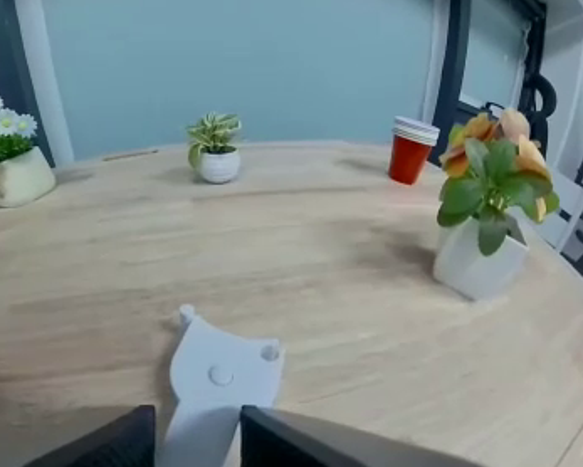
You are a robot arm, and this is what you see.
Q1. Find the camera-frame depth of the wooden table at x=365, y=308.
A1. around 18.9 cm

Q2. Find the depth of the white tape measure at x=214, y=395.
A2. around 8.7 cm

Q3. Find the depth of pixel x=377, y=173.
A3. around 48.5 cm

